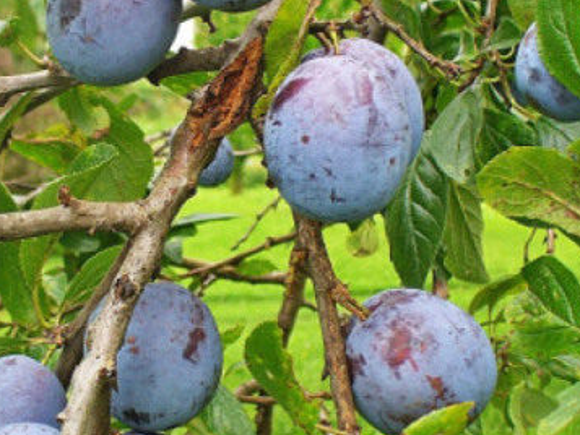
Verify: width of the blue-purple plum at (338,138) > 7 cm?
no
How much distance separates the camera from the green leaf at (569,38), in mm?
416 mm
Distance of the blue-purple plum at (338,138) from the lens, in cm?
41 cm
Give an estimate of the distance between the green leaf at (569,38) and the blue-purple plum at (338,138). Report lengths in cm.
7 cm
